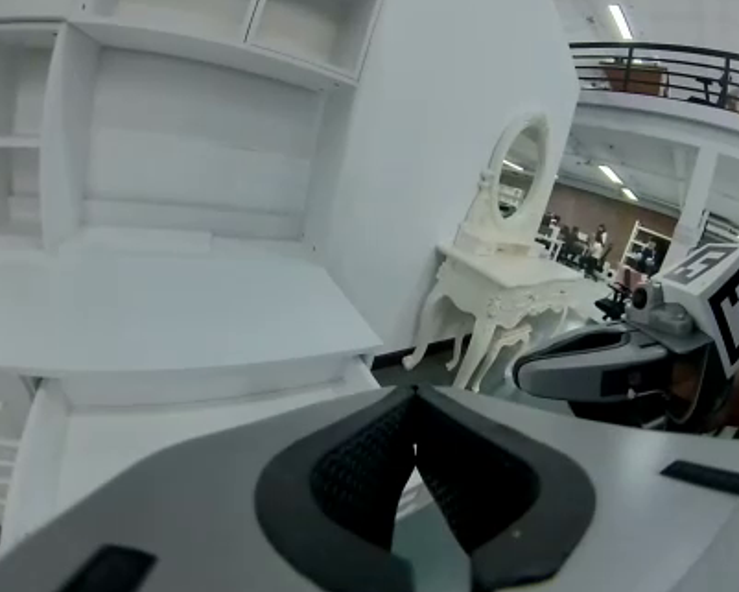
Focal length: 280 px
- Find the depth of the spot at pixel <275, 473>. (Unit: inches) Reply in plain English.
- From the viewpoint of this photo, the spot at pixel <275, 473> is 2.3 inches away.
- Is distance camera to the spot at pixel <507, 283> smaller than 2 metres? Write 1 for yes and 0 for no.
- 1
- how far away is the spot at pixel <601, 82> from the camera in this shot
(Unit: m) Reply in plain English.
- Along the camera's viewing axis, the spot at pixel <601, 82> is 2.449 metres out.
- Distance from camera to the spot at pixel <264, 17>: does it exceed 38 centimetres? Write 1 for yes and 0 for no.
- 1
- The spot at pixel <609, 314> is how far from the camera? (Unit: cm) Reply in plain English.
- From the viewpoint of this photo, the spot at pixel <609, 314> is 272.0 centimetres away.
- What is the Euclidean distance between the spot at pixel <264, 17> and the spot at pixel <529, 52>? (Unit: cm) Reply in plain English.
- The real-world distance between the spot at pixel <264, 17> and the spot at pixel <529, 52> is approximately 135.1 centimetres.
